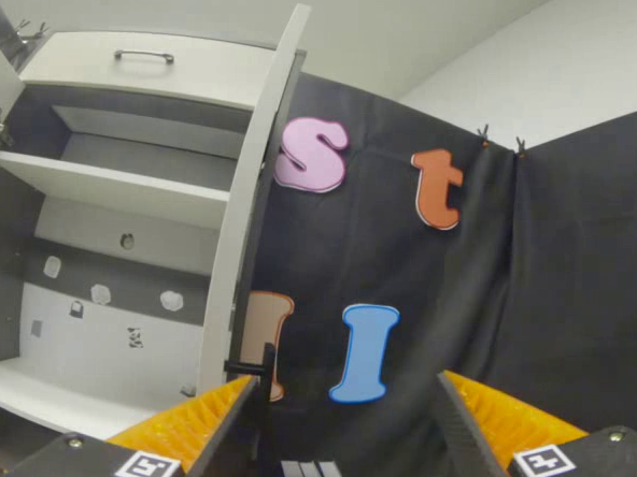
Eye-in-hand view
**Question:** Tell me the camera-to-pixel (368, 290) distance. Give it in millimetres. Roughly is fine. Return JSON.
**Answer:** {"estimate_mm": 885}

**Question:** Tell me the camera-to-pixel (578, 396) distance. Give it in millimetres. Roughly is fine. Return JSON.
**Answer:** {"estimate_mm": 568}

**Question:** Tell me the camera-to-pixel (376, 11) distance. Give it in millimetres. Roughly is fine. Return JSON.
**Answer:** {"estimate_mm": 1416}

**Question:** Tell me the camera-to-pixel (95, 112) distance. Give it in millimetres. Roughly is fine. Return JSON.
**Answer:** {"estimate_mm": 540}

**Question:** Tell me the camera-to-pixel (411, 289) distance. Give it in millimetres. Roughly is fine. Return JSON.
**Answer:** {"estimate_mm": 903}

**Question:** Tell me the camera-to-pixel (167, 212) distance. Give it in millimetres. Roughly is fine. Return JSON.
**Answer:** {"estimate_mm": 636}

